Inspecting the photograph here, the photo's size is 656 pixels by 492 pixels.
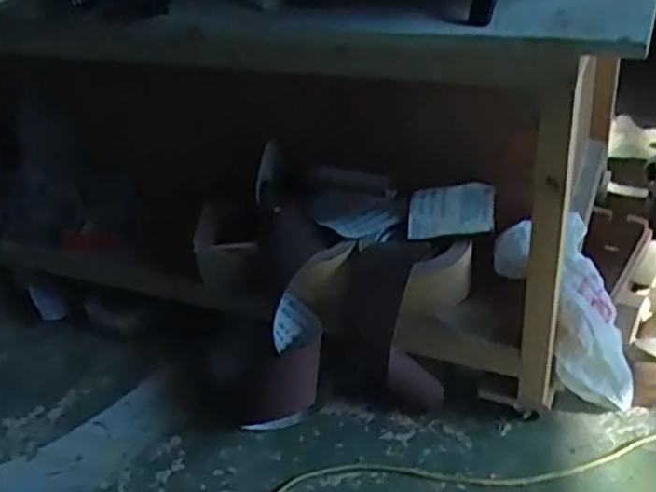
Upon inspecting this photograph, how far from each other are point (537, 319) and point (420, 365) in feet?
0.747

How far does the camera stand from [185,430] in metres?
1.296

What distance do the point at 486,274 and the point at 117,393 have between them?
0.747 m

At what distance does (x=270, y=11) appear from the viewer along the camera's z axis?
1052 millimetres

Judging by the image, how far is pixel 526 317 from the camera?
3.557ft

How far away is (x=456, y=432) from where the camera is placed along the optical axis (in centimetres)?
123.2

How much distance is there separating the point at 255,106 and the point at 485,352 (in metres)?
0.591

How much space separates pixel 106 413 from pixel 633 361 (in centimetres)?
96.6

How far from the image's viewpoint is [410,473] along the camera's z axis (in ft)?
3.880

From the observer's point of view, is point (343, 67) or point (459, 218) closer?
point (343, 67)

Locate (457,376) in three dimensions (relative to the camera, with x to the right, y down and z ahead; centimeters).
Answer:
(22.2, 22.5, 121.3)

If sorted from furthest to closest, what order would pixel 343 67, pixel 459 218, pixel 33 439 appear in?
pixel 33 439
pixel 459 218
pixel 343 67

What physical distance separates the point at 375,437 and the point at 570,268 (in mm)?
449

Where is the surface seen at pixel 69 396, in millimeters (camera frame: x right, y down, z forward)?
(-513, 299, 1418)

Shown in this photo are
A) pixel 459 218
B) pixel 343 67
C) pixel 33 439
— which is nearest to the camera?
pixel 343 67

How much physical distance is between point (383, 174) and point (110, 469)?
0.708m

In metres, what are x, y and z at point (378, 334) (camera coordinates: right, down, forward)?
(0.091, 0.158, 1.271)

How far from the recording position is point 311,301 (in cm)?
123.1

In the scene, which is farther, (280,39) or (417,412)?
(417,412)

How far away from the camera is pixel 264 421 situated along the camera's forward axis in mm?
1221

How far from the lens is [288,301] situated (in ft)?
4.002

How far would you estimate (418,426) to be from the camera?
49.33 inches
